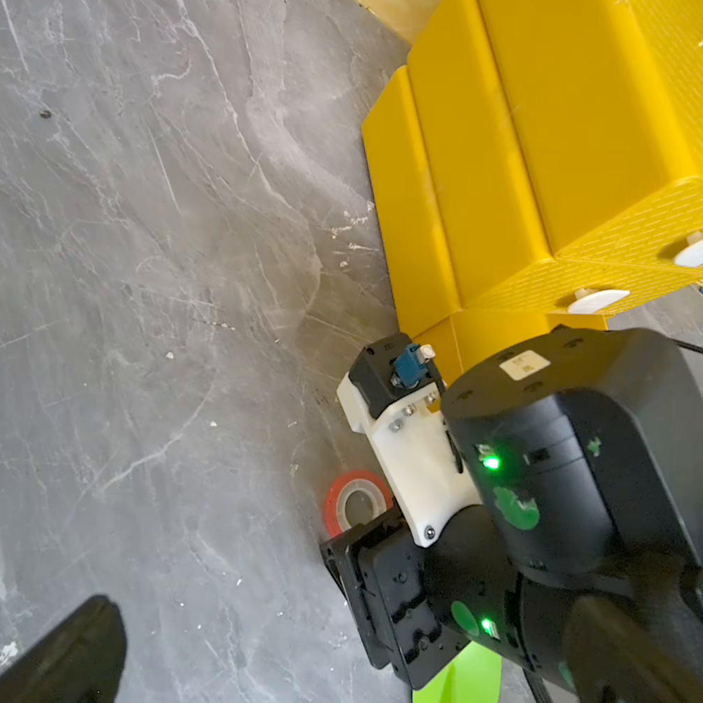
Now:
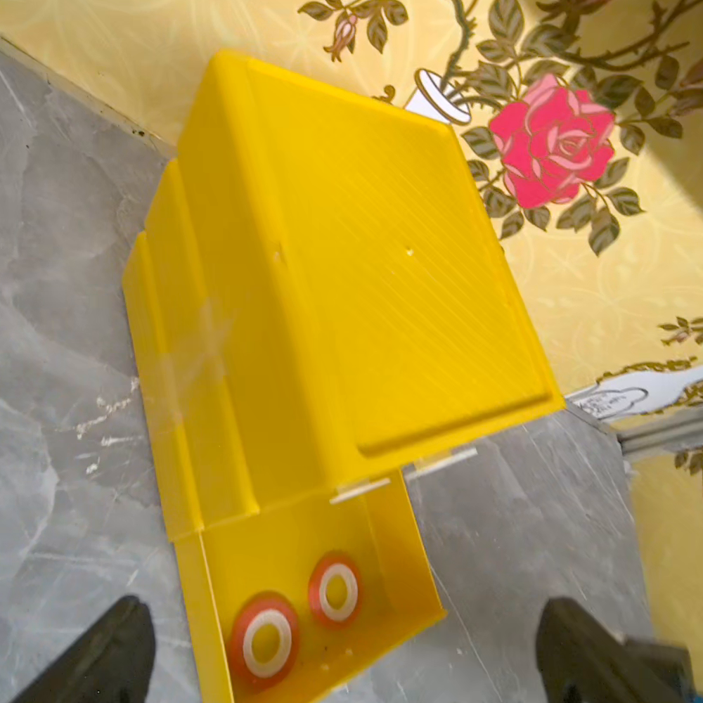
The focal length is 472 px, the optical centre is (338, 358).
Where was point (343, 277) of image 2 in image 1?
[661, 18]
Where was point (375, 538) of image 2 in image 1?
hidden
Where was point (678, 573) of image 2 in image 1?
out of view
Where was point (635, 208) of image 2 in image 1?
out of view
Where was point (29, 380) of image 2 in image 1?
[298, 185]
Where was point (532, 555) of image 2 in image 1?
out of view
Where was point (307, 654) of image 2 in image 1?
hidden
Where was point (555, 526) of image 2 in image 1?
out of view
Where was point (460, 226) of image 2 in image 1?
out of view
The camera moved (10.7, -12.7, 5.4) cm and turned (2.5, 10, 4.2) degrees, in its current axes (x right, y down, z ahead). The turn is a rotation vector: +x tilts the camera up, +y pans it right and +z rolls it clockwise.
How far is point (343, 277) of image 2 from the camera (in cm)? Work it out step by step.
In image 1: (661, 18)
Lens distortion: small, but non-square pixels can throw off triangulation
Estimated depth ≈ 22.0 cm
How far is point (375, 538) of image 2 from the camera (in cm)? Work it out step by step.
In image 1: hidden, so can't triangulate
Estimated depth ≈ 44.6 cm
